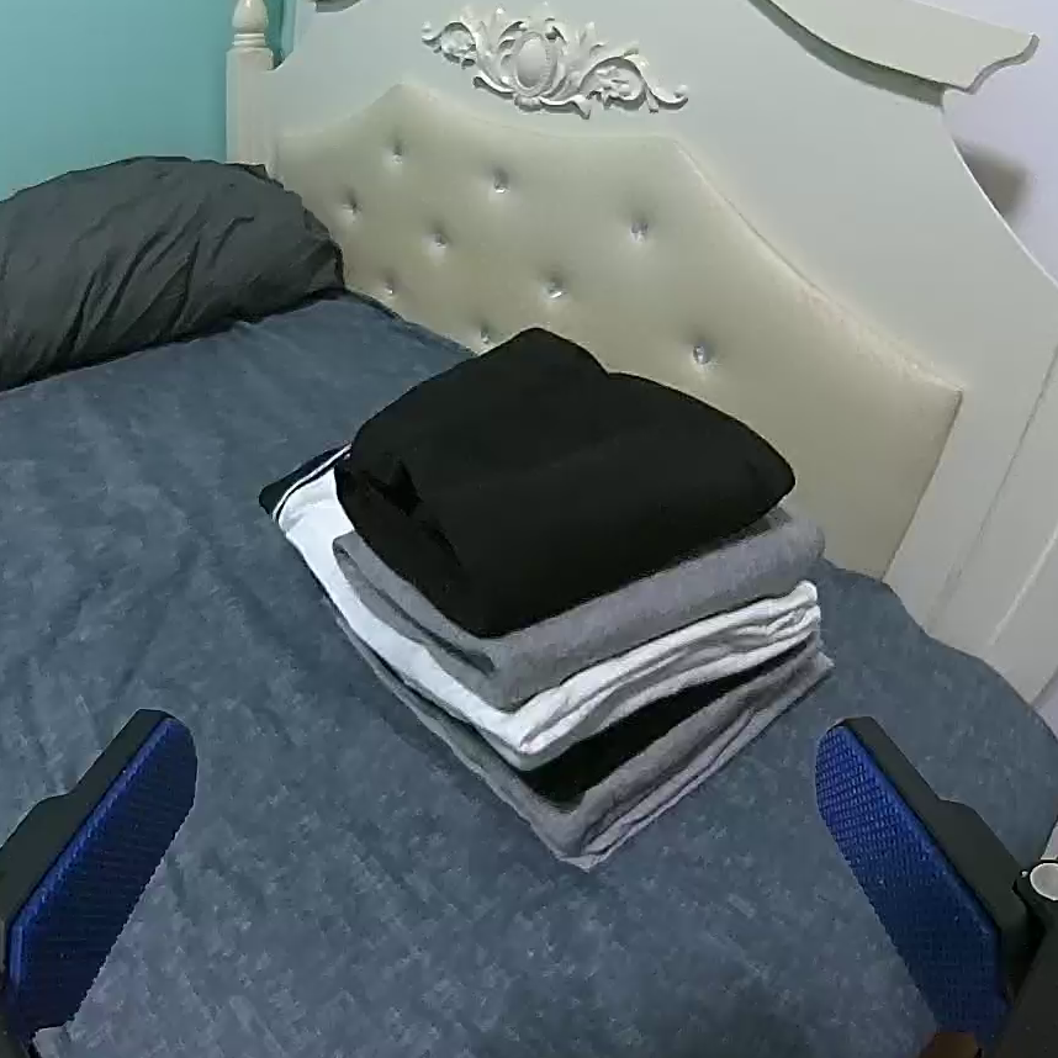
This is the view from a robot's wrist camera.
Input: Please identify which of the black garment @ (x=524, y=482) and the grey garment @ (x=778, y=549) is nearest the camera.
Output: black garment
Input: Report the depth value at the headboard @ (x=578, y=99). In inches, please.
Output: 28.2
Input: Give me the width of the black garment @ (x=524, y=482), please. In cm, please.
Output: 21.3
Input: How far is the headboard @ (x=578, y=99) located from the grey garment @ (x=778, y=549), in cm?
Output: 52.8
